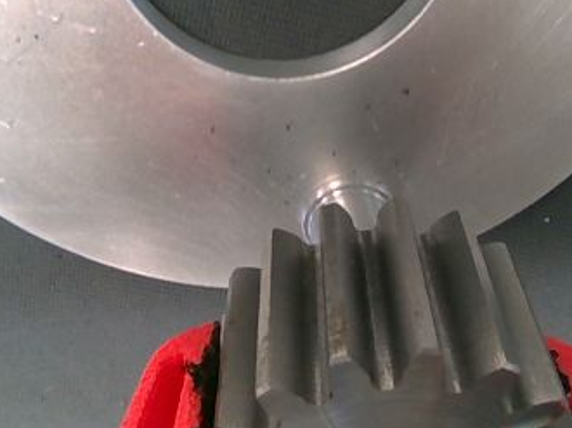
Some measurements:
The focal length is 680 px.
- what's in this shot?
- A metal gear held between red gripper fingers, in front of a flat silver ring-shaped part lying on a dark grey surface.
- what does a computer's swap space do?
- It uses disk storage to hold memory pages that don't fit in RAM.
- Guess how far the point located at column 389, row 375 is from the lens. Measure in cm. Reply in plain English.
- 7.1 centimetres or so.
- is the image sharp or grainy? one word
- Grainy
